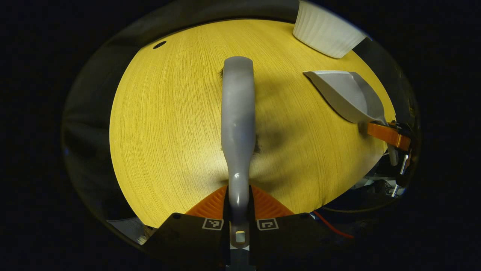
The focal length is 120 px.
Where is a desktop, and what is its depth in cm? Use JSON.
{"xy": [169, 113], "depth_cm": 16.3}
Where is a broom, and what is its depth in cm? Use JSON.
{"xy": [237, 124], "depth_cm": 11.1}
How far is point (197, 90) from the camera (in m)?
0.168
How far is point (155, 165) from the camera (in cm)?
15.3
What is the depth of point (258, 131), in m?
0.163
